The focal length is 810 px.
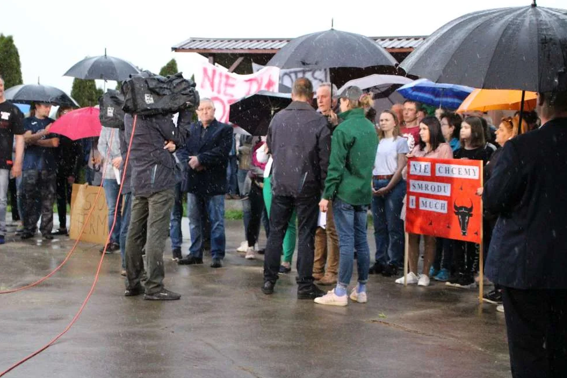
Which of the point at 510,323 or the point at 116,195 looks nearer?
the point at 510,323

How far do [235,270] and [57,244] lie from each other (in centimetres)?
314

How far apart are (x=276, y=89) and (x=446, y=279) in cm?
408

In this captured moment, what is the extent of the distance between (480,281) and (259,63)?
1241 cm

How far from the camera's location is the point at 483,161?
341 inches

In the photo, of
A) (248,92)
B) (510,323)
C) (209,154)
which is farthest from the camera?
(248,92)

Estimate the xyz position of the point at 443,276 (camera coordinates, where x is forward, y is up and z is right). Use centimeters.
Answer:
(929, -100, 183)

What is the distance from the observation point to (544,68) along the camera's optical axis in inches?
188

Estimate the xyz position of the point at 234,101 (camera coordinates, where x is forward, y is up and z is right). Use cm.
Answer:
(1208, 130, -72)

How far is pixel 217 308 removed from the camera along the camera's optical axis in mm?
7290

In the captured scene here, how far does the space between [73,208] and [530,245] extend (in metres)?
8.81

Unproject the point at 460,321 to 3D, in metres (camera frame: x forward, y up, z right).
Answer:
(7.05, -1.15, 1.53)

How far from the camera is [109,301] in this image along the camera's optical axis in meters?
7.48

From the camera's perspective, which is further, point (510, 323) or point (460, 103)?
point (460, 103)

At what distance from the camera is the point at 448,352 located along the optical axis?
594 cm

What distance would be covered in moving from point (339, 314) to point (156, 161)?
2.18m

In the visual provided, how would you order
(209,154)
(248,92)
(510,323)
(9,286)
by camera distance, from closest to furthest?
1. (510,323)
2. (9,286)
3. (209,154)
4. (248,92)

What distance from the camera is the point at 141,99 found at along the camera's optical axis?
7400mm

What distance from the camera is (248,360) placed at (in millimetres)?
5520

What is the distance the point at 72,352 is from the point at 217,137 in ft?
15.1

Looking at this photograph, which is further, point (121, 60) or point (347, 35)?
point (121, 60)

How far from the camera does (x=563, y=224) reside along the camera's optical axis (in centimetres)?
403

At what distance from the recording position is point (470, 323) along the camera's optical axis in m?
7.02
